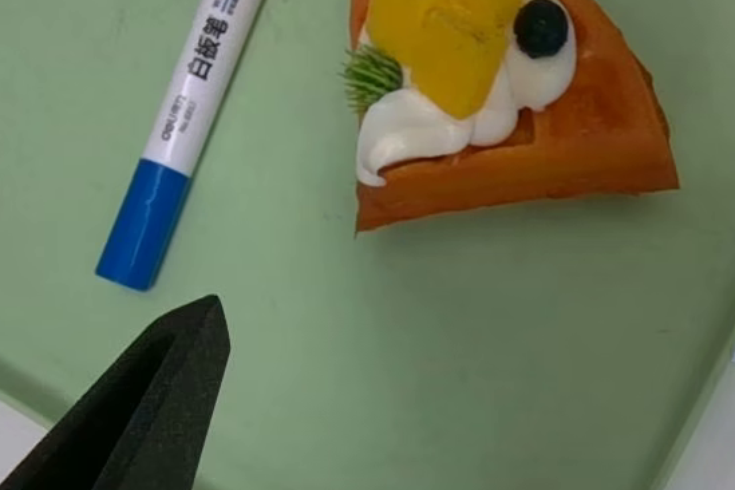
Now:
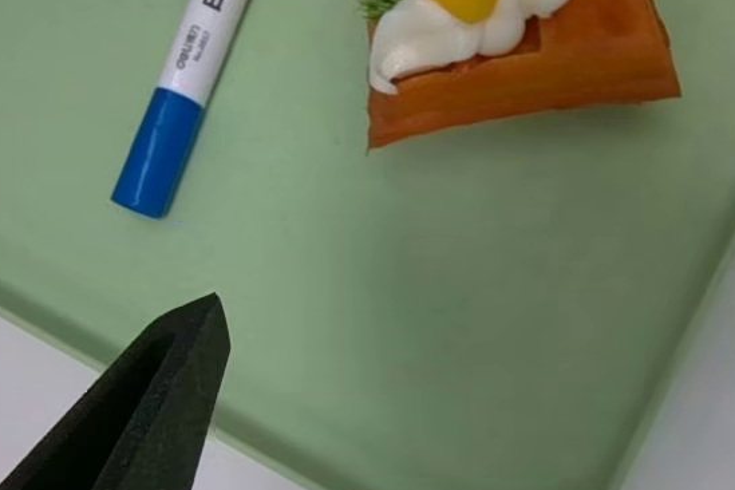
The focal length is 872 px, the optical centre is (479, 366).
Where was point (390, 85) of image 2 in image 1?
[377, 176]
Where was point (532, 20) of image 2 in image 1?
[525, 112]
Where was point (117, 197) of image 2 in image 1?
[101, 270]
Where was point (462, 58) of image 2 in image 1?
[452, 150]
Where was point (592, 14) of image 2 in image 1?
[588, 103]
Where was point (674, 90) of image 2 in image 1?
[672, 183]
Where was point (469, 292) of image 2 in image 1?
[460, 379]
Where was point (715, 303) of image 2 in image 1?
[714, 398]
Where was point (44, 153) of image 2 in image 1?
[29, 220]
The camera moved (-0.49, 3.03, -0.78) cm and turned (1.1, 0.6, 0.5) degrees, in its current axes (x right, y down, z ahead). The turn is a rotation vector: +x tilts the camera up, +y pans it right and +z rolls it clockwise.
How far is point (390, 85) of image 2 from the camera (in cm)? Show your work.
Match in image 1: (377, 176)
Lens distortion: small
With the camera's turn undone = (377, 176) rotated by (-1.1, -0.6, -0.5) degrees = (367, 194)
Disparity in y = 194 - 85 = 109 px
Pixels from centre = 194 - 366 = -172 px
Depth = (focal length · move down - pixels from centre · move ahead) / disparity = (872 · 3.03 - (-172) · (-0.78)) / 109 = (2642.16 - 134.16) / 109 = 2508 / 109 = 23.0 cm
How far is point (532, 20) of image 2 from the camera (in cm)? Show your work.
Match in image 1: (525, 112)
Lens distortion: small
With the camera's turn undone = (525, 112) rotated by (-1.1, -0.6, -0.5) degrees = (513, 130)
Disparity in y = 130 - 20 = 110 px
Pixels from centre = 130 - 366 = -236 px
Depth = (focal length · move down - pixels from centre · move ahead) / disparity = (872 · 3.03 - (-236) · (-0.78)) / 110 = (2642.16 - 184.08) / 110 = 2458.08 / 110 = 22.3 cm
